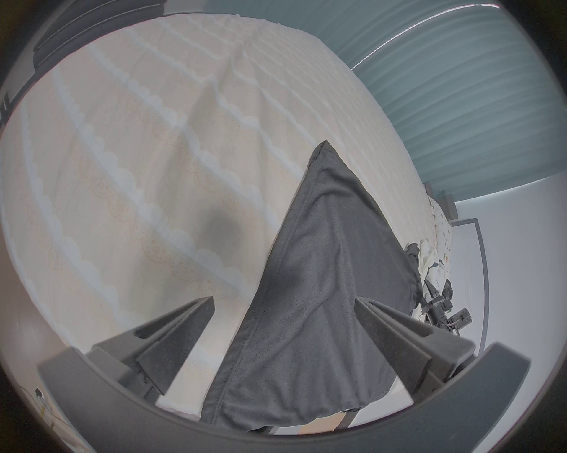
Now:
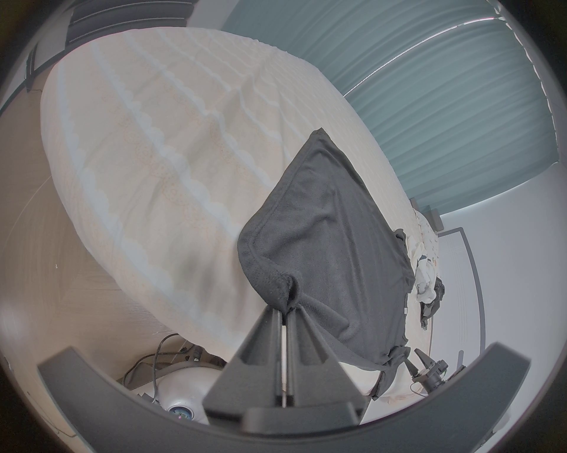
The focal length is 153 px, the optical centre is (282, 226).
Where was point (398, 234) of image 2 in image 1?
[411, 253]
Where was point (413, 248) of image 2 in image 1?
[425, 255]
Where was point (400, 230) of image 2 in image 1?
[414, 246]
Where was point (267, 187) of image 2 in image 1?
[243, 295]
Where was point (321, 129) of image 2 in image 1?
[325, 143]
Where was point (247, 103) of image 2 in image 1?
[204, 141]
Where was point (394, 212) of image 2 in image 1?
[409, 216]
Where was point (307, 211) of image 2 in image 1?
[298, 306]
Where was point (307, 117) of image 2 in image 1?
[306, 125]
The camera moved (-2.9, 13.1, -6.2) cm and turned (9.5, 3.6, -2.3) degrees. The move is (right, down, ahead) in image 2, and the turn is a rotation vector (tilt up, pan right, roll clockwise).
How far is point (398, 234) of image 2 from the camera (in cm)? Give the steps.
In image 1: (411, 253)
Lens distortion: too large to triangulate
Estimated depth ≈ 44.0 cm
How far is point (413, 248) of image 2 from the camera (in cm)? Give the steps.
In image 1: (425, 255)
Lens distortion: too large to triangulate
Estimated depth ≈ 57.7 cm
